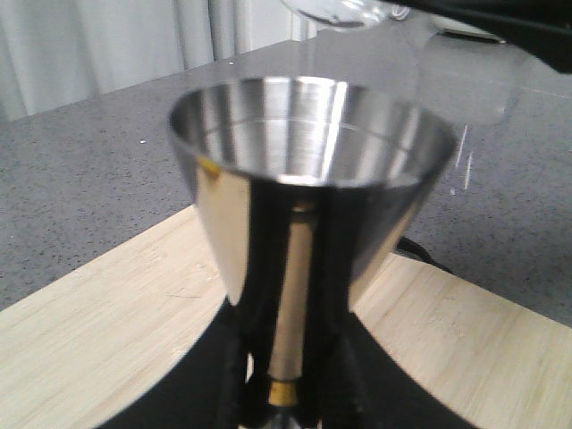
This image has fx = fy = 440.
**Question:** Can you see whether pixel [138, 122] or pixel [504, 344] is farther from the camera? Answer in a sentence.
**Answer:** Pixel [138, 122] sits farther back.

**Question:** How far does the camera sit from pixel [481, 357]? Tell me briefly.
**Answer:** Close to 9.3 inches.

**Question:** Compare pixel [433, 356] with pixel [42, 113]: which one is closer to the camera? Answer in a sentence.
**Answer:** Pixel [433, 356] is nearer the lens.

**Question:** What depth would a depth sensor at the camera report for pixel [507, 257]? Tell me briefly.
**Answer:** 13.0 inches.

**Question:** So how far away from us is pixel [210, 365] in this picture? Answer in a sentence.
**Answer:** The camera is 2.9 inches from pixel [210, 365].

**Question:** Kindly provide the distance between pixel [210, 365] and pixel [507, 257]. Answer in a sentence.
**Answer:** My estimate is 12.3 inches.

